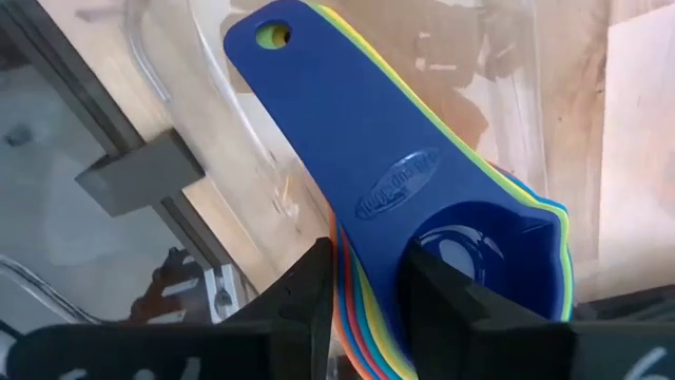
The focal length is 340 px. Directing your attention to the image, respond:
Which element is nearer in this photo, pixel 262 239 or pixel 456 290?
pixel 456 290

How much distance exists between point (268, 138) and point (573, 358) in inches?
5.08

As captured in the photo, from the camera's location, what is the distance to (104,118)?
0.141 meters

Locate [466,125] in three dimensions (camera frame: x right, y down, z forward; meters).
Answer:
(0.055, -0.028, 0.143)

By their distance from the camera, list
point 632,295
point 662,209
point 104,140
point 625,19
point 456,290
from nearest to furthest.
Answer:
1. point 456,290
2. point 625,19
3. point 104,140
4. point 662,209
5. point 632,295

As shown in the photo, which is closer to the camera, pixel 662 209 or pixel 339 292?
pixel 339 292

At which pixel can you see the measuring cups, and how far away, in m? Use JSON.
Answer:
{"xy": [423, 211], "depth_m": 0.088}

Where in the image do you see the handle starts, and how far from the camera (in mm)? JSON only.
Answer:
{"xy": [368, 243], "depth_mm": 85}

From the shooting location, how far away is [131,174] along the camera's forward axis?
0.502 feet

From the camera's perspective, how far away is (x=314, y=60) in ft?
0.293

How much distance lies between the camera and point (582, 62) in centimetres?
12.9

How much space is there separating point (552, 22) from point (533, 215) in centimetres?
7.7

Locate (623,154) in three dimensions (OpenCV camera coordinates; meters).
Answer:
(0.129, -0.017, 0.150)

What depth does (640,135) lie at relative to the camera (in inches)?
5.73

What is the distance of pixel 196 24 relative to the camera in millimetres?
122

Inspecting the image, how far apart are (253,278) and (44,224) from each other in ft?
0.355

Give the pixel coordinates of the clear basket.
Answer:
(169, 63)

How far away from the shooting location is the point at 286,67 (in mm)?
89

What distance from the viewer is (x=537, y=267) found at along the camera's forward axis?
0.098 metres

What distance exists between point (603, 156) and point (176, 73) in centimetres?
18.5
